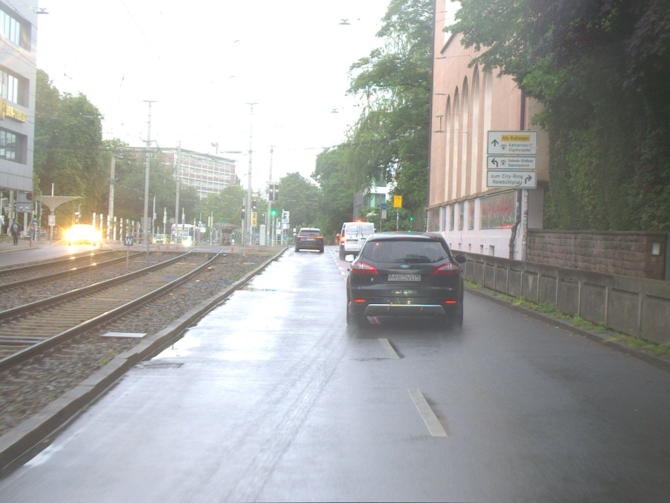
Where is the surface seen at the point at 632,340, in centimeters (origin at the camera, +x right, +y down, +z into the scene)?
(382, 113, 1833)

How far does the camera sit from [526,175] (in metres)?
40.9

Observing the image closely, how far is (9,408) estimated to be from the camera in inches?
449

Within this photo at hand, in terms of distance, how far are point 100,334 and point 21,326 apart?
1813 millimetres

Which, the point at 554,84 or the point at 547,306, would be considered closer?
the point at 547,306

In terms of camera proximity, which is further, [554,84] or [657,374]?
[554,84]

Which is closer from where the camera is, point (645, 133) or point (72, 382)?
point (72, 382)

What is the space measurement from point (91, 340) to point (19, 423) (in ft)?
25.5

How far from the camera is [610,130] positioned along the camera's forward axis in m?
32.5

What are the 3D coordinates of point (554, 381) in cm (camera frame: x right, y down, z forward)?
(219, 129, 1430)

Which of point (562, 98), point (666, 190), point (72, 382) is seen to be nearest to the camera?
point (72, 382)

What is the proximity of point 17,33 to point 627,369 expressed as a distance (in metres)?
59.6

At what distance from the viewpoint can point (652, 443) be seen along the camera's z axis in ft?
34.2

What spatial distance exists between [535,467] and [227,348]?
28.6 feet

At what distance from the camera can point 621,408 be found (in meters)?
12.4

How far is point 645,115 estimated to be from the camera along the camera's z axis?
3054cm

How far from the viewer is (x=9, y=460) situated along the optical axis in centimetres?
892

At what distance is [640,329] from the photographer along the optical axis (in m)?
19.1

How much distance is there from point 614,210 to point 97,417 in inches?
919

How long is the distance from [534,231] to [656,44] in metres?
18.8

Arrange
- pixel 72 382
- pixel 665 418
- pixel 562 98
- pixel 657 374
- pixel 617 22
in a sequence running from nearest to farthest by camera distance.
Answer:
pixel 665 418, pixel 72 382, pixel 657 374, pixel 617 22, pixel 562 98

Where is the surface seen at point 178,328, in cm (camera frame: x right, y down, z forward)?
(-209, 101, 1913)

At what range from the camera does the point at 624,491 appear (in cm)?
843
